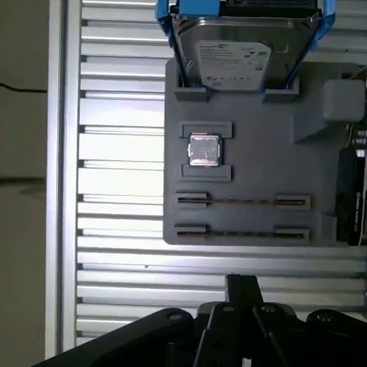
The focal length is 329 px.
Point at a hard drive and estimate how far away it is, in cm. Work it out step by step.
Pixel: (238, 56)
Edges: (170, 42), (315, 44)
Size in the image = sqrt((315 - 170)^2 + (44 - 42)^2) = 145 px
True size ≈ 10.9 cm
Distance = focal length * true size / size in the image = 329 * 10.9 / 145 = 24.7 cm
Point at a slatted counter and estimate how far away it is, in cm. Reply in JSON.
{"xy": [119, 268], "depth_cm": 37.9}
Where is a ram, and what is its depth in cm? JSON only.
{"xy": [242, 234], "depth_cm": 36.3}
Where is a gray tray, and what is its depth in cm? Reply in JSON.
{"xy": [317, 218], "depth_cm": 36.6}
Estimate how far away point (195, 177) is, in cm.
35.5
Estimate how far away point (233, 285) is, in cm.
15.4
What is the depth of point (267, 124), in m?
0.362
